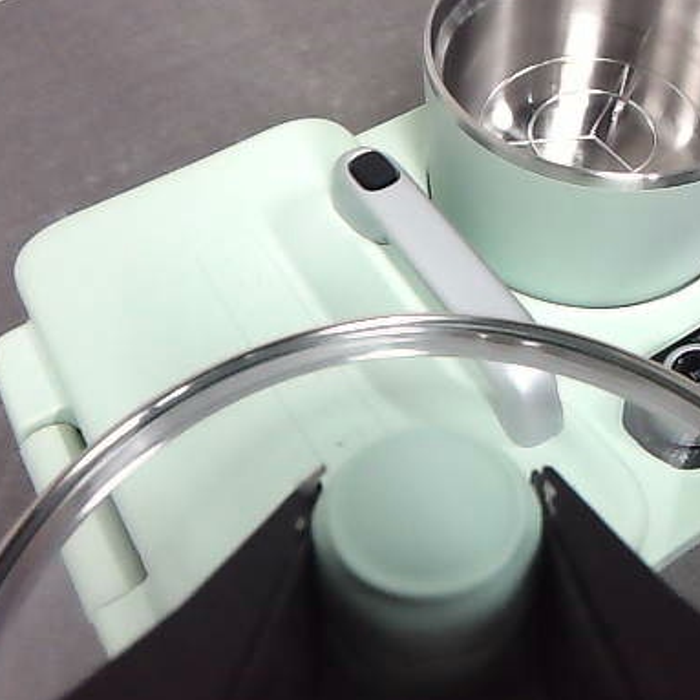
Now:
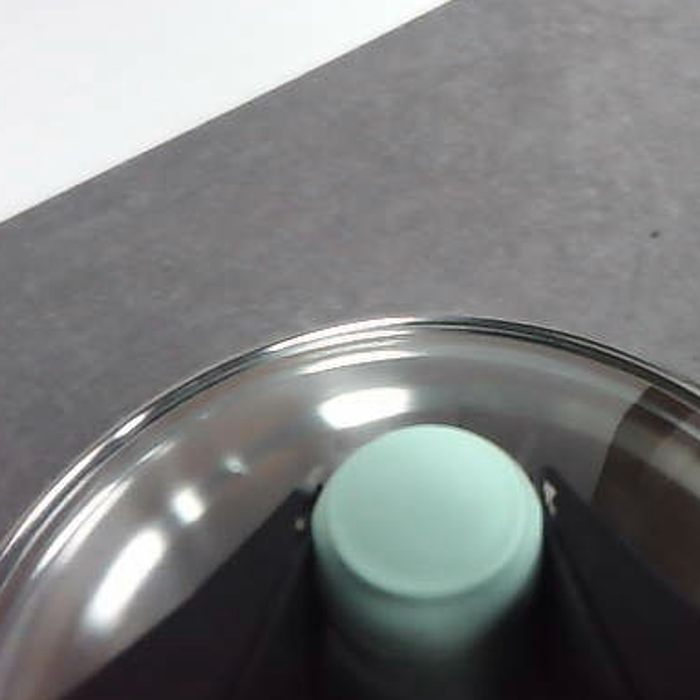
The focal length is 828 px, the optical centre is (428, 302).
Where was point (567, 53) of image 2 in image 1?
out of view
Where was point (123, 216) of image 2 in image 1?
out of view
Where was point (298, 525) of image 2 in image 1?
on the gripper
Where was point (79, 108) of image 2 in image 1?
out of view
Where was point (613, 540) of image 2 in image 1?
on the gripper
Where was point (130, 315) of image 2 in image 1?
out of view
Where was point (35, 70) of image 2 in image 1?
out of view
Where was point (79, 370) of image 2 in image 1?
out of view
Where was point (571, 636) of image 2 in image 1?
on the gripper
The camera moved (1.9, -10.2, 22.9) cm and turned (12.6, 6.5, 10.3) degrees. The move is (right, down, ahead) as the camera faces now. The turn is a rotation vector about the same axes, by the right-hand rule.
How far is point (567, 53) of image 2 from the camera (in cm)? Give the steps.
In image 1: out of view, so can't triangulate
Depth ≈ 60.0 cm
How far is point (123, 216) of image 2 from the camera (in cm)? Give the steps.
In image 1: out of view, so can't triangulate
Depth ≈ 48.5 cm
